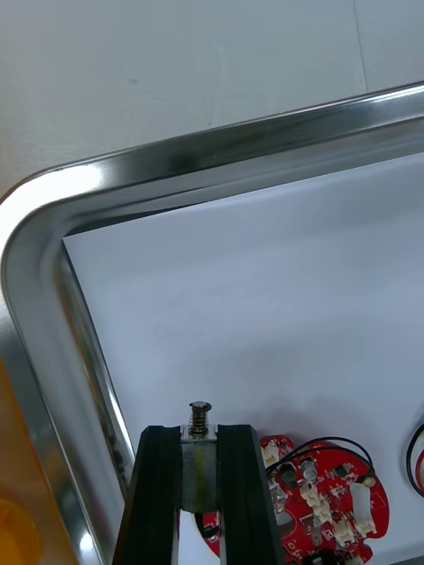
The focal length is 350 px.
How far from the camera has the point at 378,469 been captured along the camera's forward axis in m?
0.173

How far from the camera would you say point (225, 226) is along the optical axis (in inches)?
5.70

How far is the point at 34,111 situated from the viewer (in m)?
0.136

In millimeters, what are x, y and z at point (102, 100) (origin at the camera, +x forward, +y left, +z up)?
(136, 40, 69)

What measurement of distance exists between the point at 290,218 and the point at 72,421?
0.121m

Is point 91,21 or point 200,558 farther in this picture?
point 200,558

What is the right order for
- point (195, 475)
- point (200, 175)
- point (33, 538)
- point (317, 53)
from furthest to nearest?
point (33, 538) → point (317, 53) → point (200, 175) → point (195, 475)

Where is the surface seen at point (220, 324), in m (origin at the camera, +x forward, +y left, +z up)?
(0.153, -0.007, -0.022)

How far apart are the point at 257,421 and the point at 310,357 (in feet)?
0.131

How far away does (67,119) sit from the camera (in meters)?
0.137

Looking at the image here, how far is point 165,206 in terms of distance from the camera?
14.1cm

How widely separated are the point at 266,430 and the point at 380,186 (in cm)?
12.2

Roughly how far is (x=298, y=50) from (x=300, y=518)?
8.17 inches

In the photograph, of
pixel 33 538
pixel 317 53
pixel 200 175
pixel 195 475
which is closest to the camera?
pixel 195 475

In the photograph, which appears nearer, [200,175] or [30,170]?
[200,175]

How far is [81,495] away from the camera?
13.6 cm

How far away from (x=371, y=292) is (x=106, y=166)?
4.83 inches

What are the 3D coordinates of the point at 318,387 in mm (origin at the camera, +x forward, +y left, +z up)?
(162, -54, -53)

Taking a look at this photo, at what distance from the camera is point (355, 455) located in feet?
0.501

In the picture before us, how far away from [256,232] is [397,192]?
6.3 centimetres

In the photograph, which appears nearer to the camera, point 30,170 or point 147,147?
point 147,147

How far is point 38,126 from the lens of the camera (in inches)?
5.38

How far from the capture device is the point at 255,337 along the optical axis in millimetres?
156
